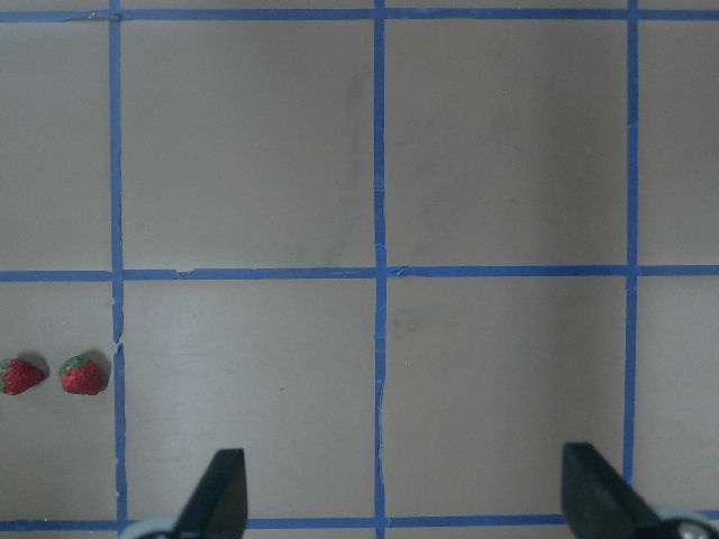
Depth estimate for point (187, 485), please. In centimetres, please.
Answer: 49.3cm
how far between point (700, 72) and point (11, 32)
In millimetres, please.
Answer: 639mm
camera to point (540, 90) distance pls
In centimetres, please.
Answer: 48.5cm
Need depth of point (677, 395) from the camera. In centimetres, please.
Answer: 49.9cm
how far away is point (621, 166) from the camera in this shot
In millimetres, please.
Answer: 490mm
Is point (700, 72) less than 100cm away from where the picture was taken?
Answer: Yes
